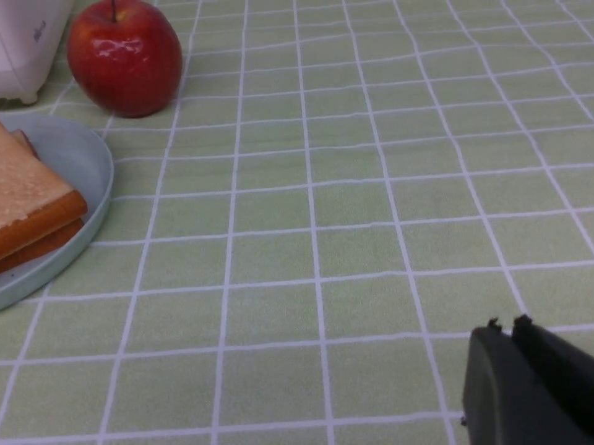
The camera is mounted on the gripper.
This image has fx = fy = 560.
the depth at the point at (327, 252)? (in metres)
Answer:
0.299m or so.
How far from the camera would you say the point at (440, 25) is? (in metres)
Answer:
0.491m, roughly.
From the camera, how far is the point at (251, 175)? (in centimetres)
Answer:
Around 35.6cm.
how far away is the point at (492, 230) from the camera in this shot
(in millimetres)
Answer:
Approximately 301mm.
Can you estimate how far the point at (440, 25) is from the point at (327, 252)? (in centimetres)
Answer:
approx 28.8cm
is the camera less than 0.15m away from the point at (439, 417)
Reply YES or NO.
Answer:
NO
